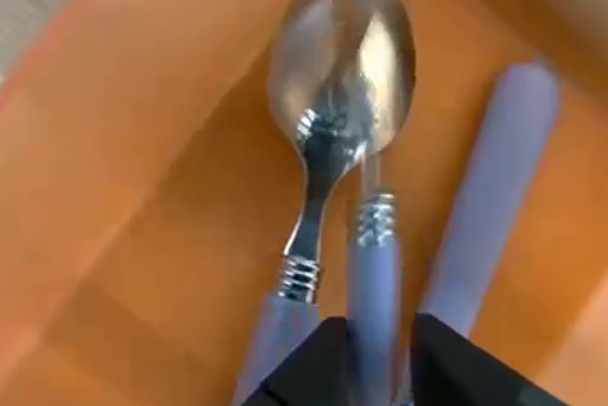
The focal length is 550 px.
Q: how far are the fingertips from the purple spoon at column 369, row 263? Approximately 1.7 centimeters.
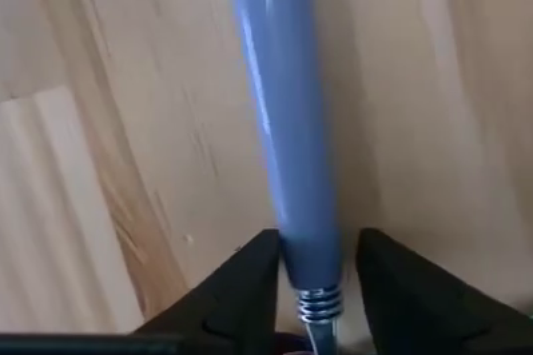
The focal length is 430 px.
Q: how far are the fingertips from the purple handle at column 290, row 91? Approximately 4.4 centimeters.
